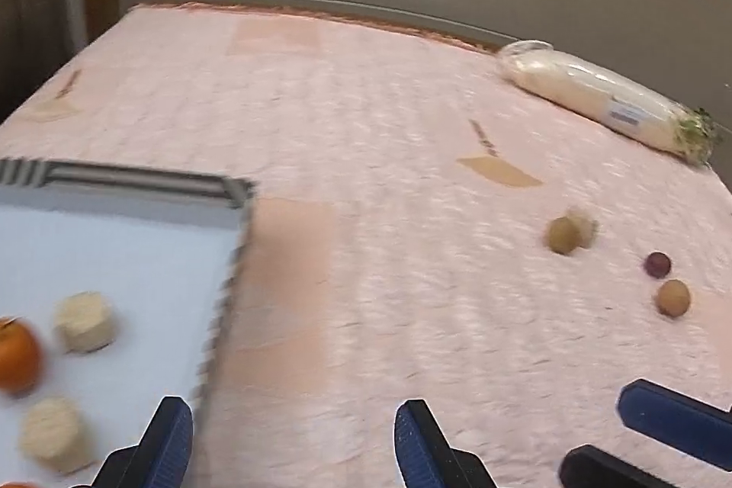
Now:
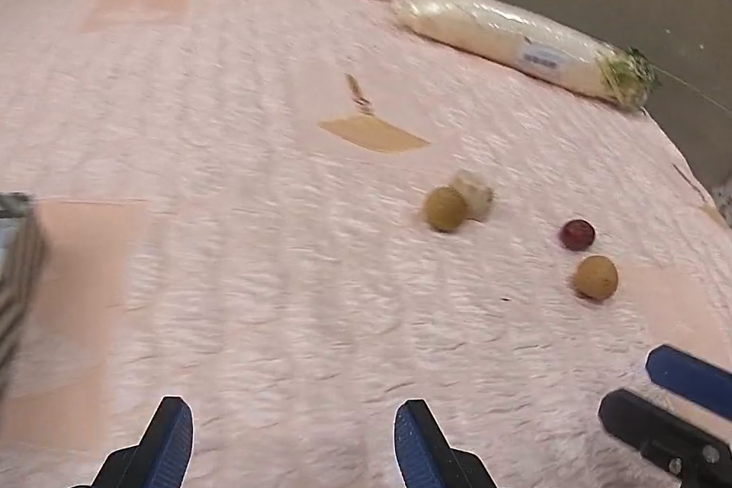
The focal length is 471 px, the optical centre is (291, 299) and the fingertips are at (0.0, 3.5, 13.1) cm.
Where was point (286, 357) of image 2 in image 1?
[461, 333]
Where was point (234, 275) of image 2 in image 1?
[414, 269]
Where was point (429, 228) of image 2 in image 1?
[550, 249]
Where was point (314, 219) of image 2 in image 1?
[466, 234]
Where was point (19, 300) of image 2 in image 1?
[241, 267]
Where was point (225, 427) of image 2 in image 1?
[419, 381]
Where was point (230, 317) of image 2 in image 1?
[416, 300]
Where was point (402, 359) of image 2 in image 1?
[541, 343]
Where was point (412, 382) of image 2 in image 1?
[550, 360]
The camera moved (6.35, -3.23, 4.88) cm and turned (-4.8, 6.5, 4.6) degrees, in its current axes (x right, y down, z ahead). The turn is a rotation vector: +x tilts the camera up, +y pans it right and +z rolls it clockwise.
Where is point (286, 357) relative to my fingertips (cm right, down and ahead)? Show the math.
Same point in image 1: (461, 333)
Lens distortion: too large to triangulate
Depth by eye: about 19.4 cm
Right of the camera = (x - centre x) * depth / focal length = (286 - 291) * 19.4 / 471 = -0.2 cm
Down from the camera = (y - centre y) * depth / focal length = (357 - 299) * 19.4 / 471 = 2.4 cm
Offset = (right, down, depth) - fingertips = (-0.2, 2.4, 19.4) - (0.0, 3.5, 13.1) = (-0.2, -1.1, 6.3) cm
Between the fingers? no
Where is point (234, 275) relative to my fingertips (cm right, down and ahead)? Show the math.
Same point in image 1: (414, 269)
Lens distortion: small
Corrected for the turn = (414, 269) rotated by (4.8, -6.5, -4.6) degrees = (355, 223)
Parallax in x = 355 - 234 = 121 px
Pixels from centre = 355 - 291 = 64 px
Depth = (focal length * move right - pixels from centre * move ahead) / parallax = (471 * 6.35 - 64 * 4.88) / 121 = (2990.85 - 312.32) / 121 = 2678.53 / 121 = 22.1 cm
Right of the camera = (x - centre x) * depth / focal length = (234 - 291) * 22.1 / 471 = -2.7 cm
Down from the camera = (y - centre y) * depth / focal length = (275 - 299) * 22.1 / 471 = -1.1 cm
Offset = (right, down, depth) - fingertips = (-2.7, -1.1, 22.1) - (0.0, 3.5, 13.1) = (-2.7, -4.6, 9.0) cm
Between the fingers? no
